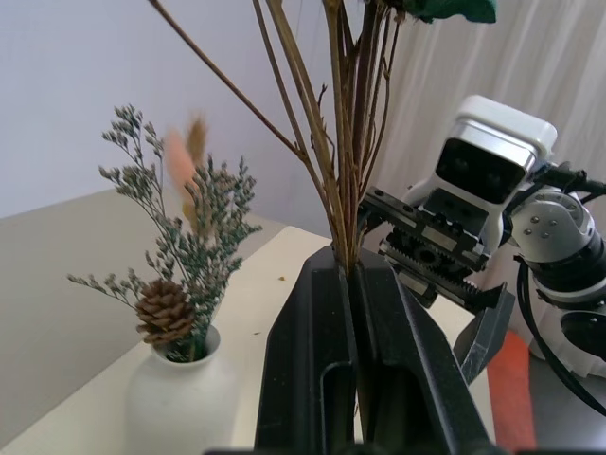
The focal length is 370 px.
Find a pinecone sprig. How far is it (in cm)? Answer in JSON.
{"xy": [165, 312], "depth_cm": 23.1}
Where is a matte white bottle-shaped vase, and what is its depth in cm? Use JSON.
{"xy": [182, 405], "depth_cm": 23.9}
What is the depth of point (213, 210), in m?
0.224
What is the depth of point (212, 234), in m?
0.228
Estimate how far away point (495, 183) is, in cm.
19.0
